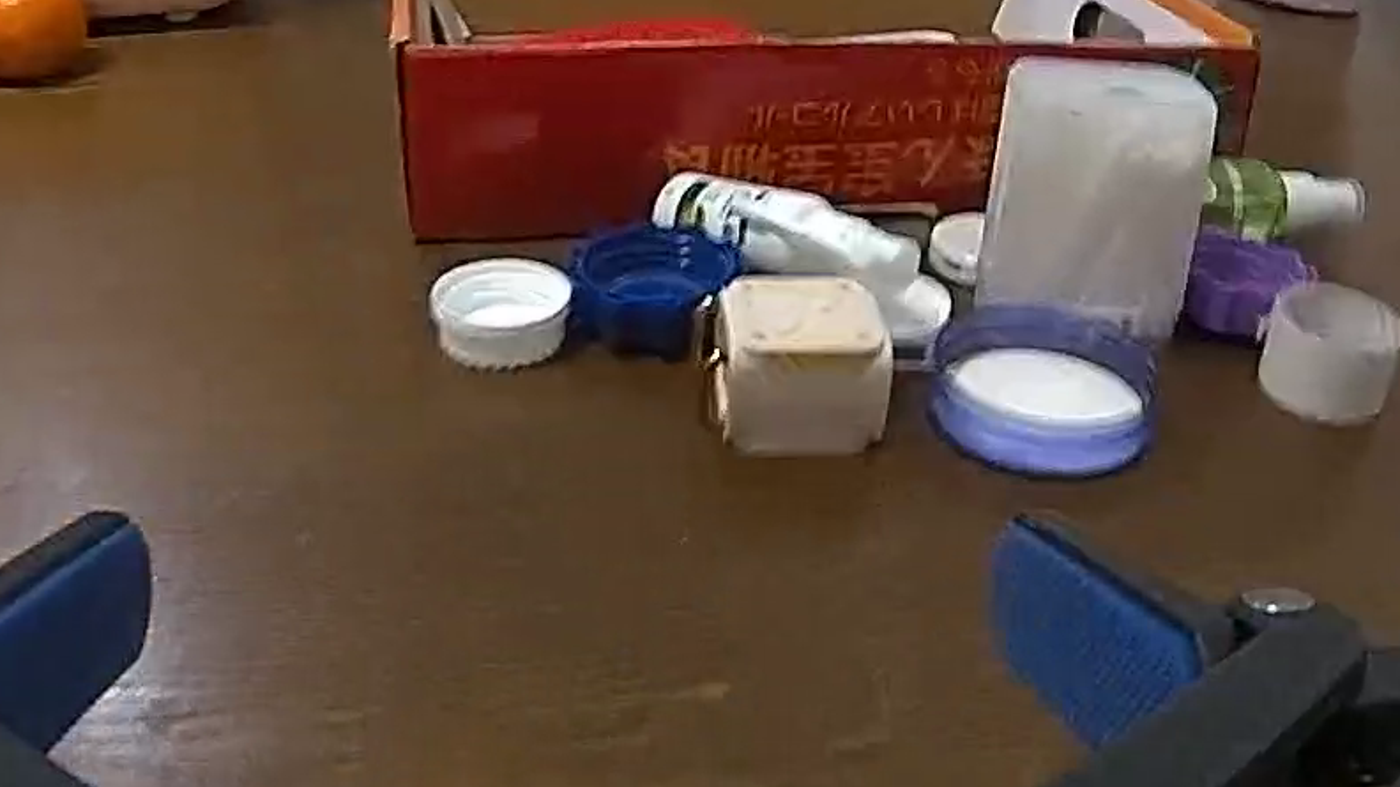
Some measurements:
If a strip of tape covers one side edge of the picture far enough to hide the blue-rimmed lid but not the beige plug cube at (796, 366), which edge is it on: left or right?
Right.
Sharing only one half of the picture, right or left, which half would mostly show the white cylinder container at (1096, 186)?
Right.
